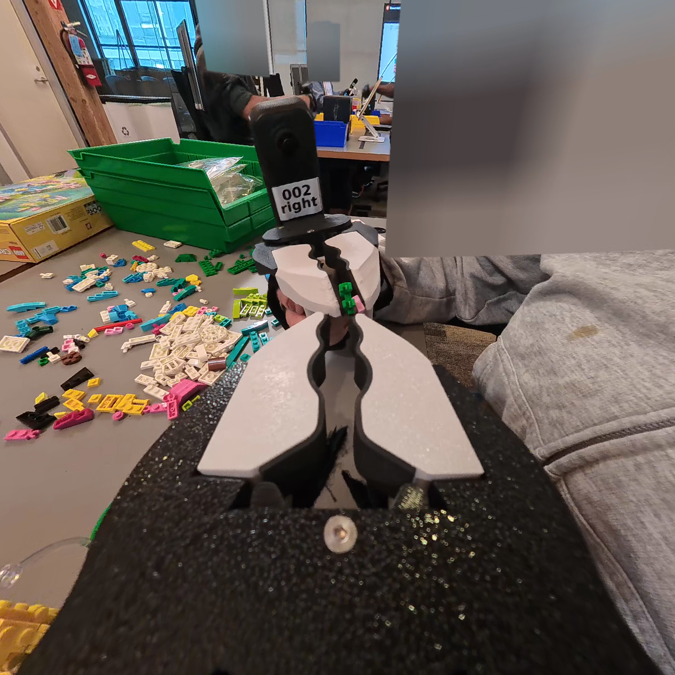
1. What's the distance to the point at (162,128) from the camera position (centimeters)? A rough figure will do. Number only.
322
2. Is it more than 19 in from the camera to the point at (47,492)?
nope
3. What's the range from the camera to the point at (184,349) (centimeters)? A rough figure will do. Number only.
30
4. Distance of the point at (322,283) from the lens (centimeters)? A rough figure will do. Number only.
14
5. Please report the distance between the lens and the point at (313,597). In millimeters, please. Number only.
43
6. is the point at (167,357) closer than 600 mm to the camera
yep
